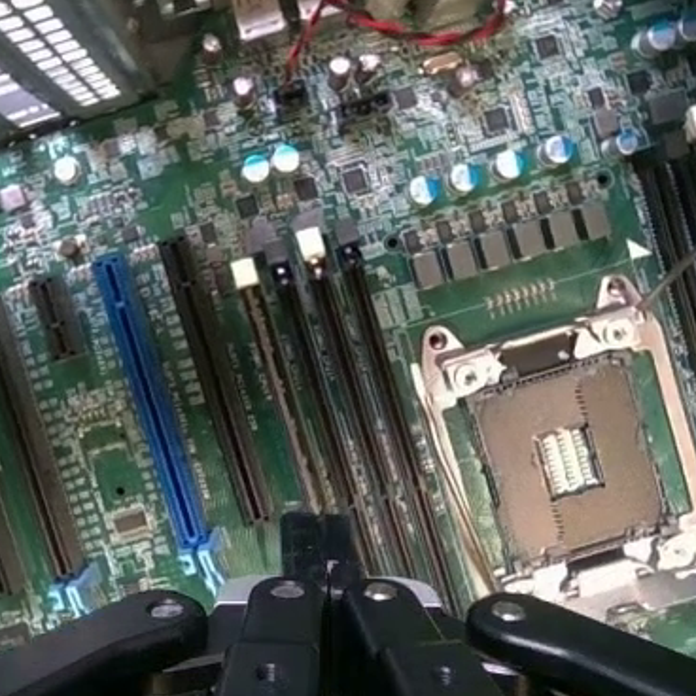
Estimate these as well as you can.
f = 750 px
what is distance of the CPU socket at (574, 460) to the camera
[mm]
approximately 227 millimeters
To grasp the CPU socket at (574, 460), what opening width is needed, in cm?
approximately 7.8 centimeters
